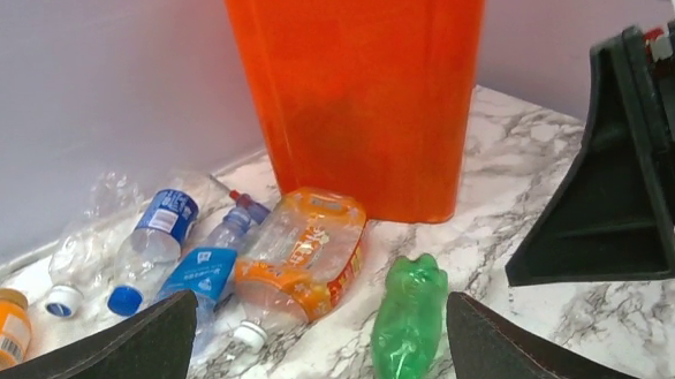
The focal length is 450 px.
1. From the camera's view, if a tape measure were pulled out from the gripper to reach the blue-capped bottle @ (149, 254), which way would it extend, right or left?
Left.
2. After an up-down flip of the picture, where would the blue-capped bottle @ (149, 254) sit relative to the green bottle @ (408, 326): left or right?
Left.
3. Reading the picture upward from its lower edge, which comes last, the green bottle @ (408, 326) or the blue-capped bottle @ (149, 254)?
The blue-capped bottle.
